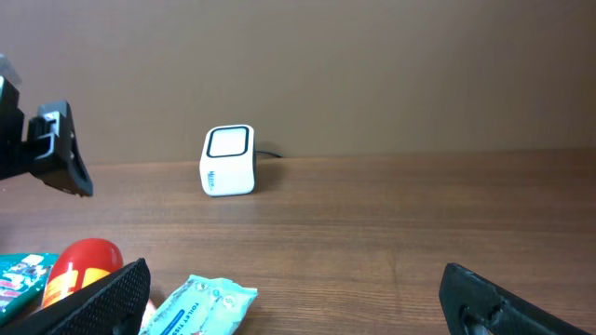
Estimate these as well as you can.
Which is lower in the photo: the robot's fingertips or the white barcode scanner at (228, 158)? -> The robot's fingertips
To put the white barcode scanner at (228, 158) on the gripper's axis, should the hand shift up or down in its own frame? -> Down
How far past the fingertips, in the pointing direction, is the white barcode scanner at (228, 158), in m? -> 0.395 m
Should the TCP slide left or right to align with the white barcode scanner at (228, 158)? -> Left
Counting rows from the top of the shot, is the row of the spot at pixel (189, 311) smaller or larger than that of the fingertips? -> Larger
